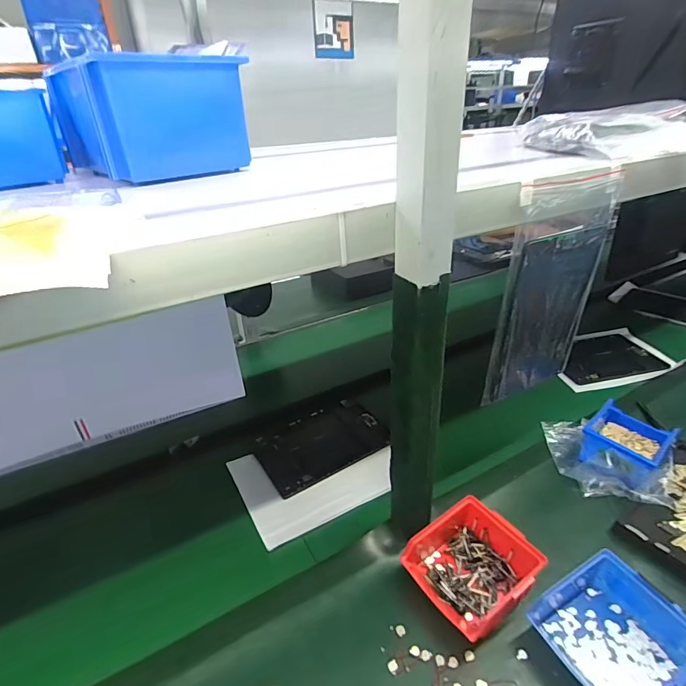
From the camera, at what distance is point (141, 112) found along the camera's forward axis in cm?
53.1

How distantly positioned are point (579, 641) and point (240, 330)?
91.9 cm

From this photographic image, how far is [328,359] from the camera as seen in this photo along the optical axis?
120.2 cm

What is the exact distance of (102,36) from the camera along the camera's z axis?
6.667ft

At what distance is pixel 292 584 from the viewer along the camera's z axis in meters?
0.578

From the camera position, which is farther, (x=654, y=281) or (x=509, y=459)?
(x=654, y=281)

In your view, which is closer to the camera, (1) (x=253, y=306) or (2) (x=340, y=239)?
(2) (x=340, y=239)

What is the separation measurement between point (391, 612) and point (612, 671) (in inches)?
9.29

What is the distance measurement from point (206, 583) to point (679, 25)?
4.300ft

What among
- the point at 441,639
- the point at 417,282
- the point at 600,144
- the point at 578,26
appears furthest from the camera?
the point at 578,26

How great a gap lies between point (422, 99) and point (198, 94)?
0.378m

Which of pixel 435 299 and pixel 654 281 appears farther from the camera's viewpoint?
pixel 654 281

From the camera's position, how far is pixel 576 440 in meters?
0.719

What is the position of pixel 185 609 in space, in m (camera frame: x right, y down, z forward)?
(-0.212, 0.360, 0.573)

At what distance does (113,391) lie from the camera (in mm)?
884

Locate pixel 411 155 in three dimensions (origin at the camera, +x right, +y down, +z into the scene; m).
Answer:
(0.058, -0.159, 0.359)

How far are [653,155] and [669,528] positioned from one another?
1.596ft

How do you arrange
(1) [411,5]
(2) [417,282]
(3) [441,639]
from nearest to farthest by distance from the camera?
1. (1) [411,5]
2. (2) [417,282]
3. (3) [441,639]

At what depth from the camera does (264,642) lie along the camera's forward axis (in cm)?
50.3

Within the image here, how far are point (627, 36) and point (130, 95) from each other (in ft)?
3.524

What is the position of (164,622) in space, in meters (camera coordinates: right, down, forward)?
(-0.237, 0.372, 0.564)

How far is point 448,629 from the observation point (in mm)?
494

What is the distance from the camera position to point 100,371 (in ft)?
2.835
